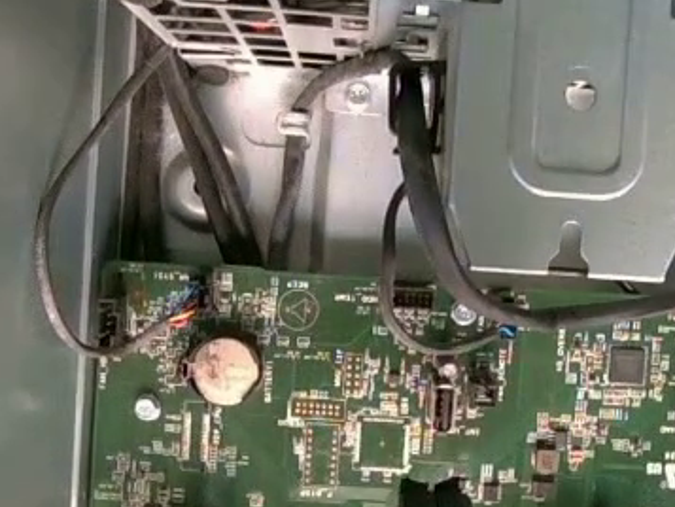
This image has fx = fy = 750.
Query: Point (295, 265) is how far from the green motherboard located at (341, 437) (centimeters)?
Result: ~5.7 cm
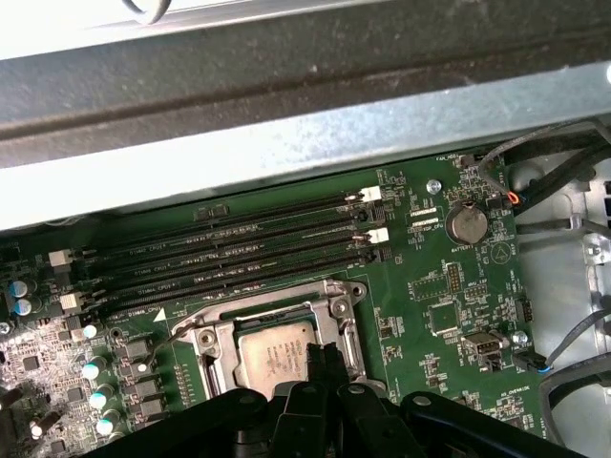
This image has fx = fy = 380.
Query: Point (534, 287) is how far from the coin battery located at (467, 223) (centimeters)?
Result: ~7.4 cm
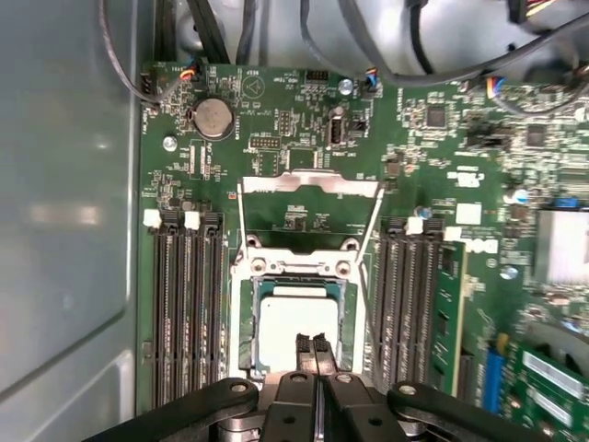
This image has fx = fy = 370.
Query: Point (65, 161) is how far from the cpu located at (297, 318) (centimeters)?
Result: ~13.3 cm
